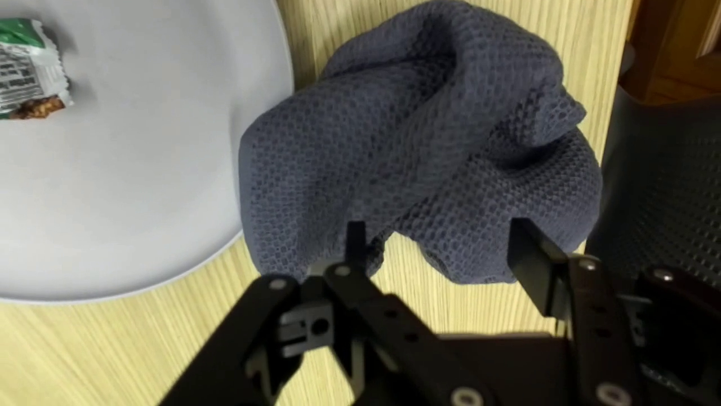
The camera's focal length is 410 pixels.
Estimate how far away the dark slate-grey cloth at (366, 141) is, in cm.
21.9
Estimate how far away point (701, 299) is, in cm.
10.5
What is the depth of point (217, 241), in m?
0.265
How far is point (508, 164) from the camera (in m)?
0.220
